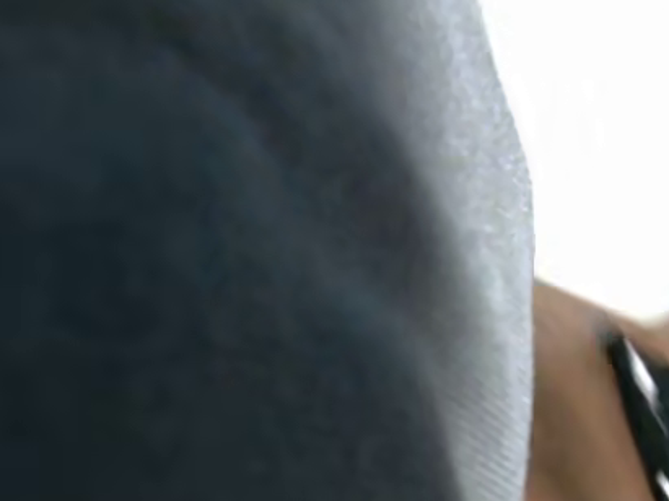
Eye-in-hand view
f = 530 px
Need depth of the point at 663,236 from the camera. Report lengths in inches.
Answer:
27.7 inches
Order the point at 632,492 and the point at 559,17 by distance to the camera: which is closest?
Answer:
The point at 559,17
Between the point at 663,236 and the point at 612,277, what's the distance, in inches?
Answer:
4.4 inches
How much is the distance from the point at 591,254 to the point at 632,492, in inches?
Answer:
13.3 inches
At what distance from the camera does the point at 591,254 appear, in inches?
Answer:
28.5 inches
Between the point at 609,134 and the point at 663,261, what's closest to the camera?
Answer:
The point at 609,134
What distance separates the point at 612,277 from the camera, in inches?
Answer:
31.2 inches
